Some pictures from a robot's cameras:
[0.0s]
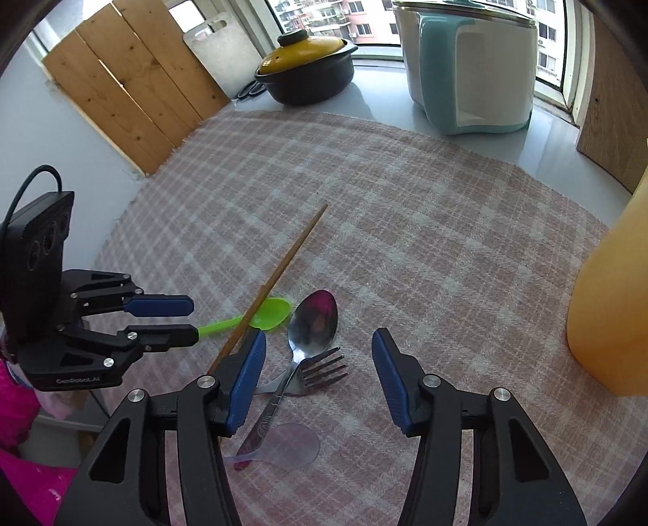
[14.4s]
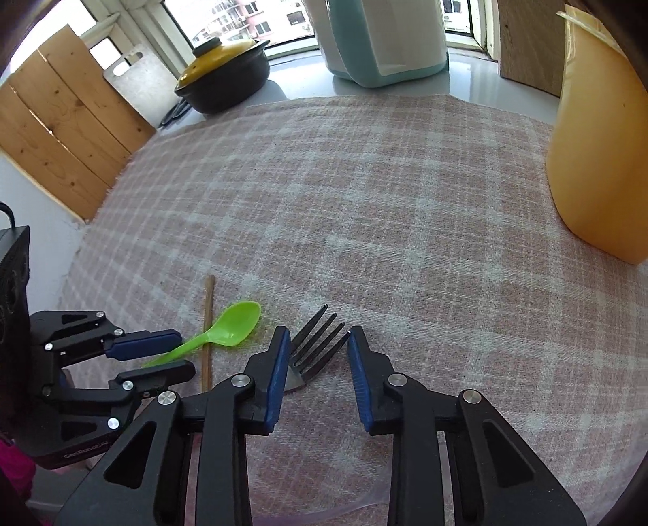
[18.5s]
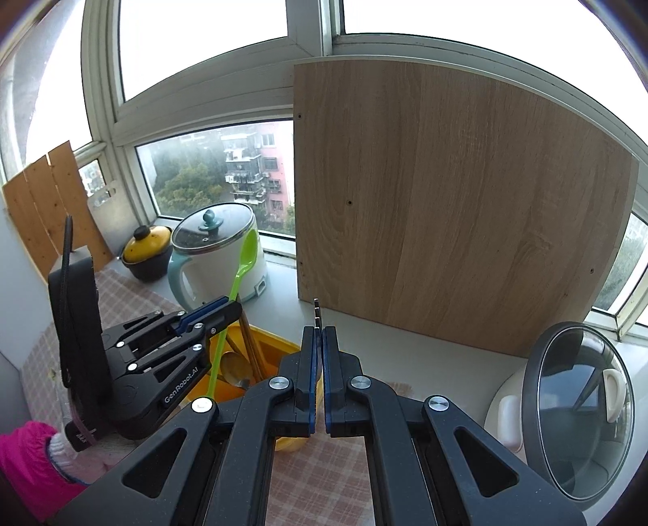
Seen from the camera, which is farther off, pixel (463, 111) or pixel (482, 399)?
Pixel (482, 399), I'd say.
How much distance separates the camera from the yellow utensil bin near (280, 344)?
I'd estimate 25.9 cm.
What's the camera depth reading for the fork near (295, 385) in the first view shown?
Looks like 16.7 cm.
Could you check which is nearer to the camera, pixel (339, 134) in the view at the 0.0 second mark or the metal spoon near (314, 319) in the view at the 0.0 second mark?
It's the metal spoon near (314, 319) in the view at the 0.0 second mark.
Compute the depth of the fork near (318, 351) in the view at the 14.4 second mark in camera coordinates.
About 12.9 cm.
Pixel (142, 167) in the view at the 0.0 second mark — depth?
The depth is 42.1 cm.
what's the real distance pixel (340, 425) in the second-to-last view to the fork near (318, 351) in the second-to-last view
Around 4.2 cm, point to point.
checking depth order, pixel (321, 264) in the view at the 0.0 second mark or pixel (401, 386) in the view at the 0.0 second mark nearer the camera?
Pixel (401, 386) in the view at the 0.0 second mark.
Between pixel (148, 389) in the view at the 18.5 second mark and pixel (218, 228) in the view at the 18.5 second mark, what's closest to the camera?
Pretty sure it's pixel (148, 389) in the view at the 18.5 second mark.
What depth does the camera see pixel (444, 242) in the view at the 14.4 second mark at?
The camera is 13.2 cm from pixel (444, 242) in the view at the 14.4 second mark.
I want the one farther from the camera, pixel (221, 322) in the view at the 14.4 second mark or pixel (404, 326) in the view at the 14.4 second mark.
pixel (221, 322) in the view at the 14.4 second mark
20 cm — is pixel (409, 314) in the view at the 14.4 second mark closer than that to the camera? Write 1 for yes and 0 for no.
1
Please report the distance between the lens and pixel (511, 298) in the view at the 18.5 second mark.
Maybe 29.9 cm.
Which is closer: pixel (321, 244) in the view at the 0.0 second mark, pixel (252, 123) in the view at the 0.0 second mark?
That's pixel (321, 244) in the view at the 0.0 second mark.
